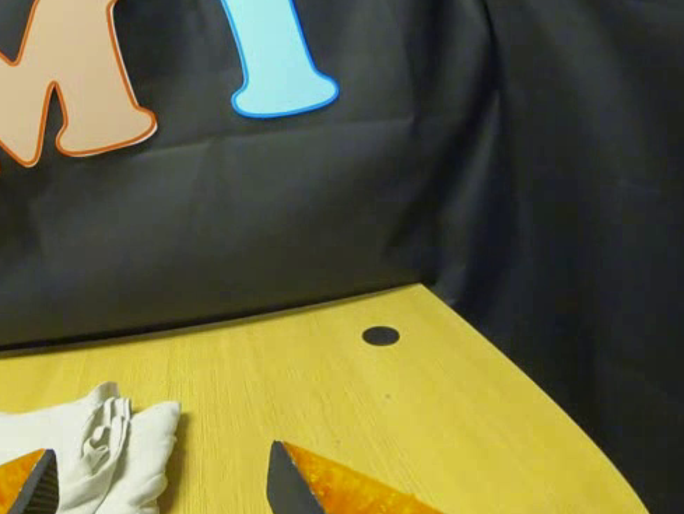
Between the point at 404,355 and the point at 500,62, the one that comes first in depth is the point at 404,355.
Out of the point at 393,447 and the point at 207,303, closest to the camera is the point at 393,447.
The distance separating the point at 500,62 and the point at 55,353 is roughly 40.5 inches.
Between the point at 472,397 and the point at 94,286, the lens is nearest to the point at 472,397.
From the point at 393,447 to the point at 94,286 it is 21.3 inches.
